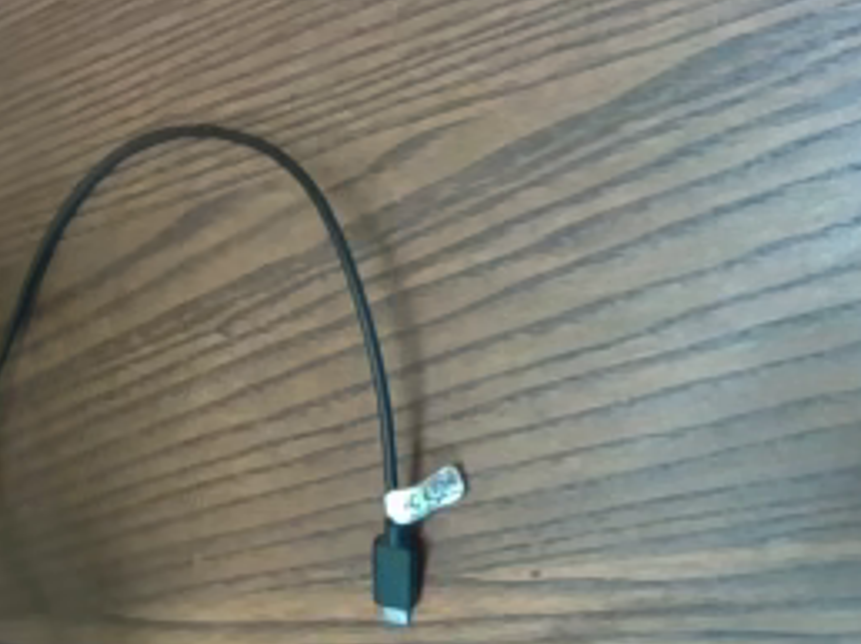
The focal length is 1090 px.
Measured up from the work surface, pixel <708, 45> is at 0.0 inches.
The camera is 10.3 inches above the work surface.
